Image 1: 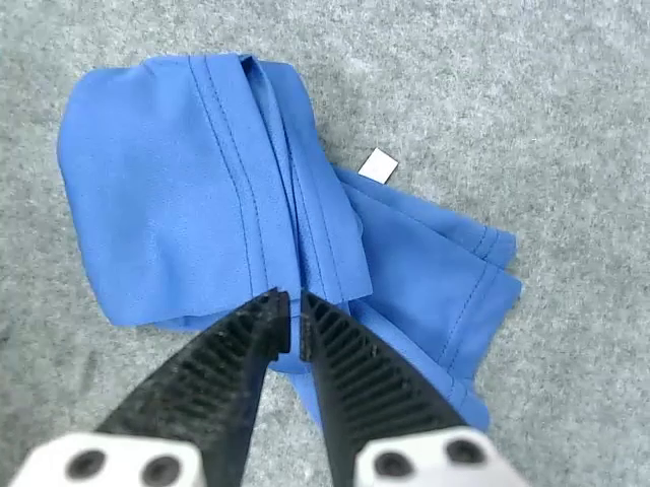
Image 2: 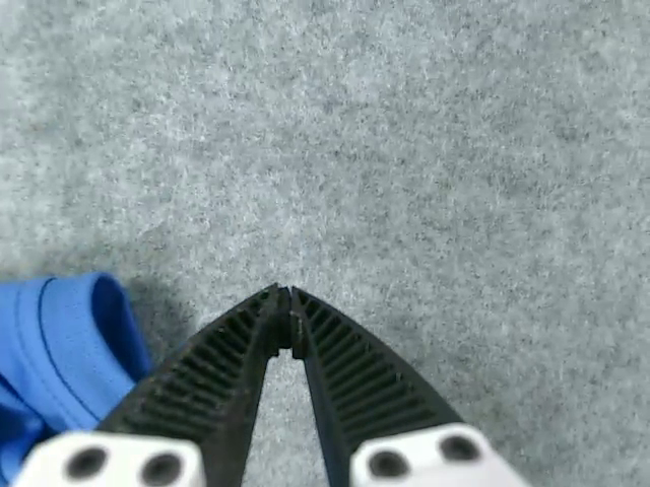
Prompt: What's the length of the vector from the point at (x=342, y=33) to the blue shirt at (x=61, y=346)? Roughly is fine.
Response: around 15 cm

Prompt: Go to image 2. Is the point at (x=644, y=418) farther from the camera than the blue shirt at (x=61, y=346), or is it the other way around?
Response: the point at (x=644, y=418)

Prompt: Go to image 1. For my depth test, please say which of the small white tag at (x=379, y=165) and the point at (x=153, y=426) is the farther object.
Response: the small white tag at (x=379, y=165)

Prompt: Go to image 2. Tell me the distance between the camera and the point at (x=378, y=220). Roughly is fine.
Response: around 18 cm

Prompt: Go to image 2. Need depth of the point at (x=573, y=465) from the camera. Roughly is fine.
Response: around 19 cm

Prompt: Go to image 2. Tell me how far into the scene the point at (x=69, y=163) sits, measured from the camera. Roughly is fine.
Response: around 17 cm

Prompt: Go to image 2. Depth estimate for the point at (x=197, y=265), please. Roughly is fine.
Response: around 17 cm

